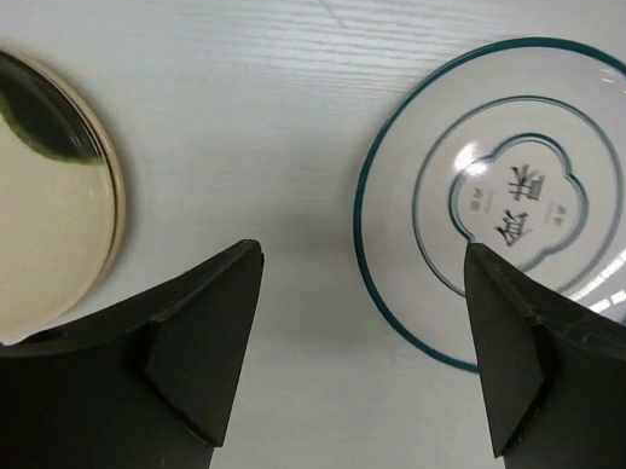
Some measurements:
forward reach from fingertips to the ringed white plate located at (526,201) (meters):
0.091
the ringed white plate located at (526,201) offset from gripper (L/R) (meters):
0.090 right
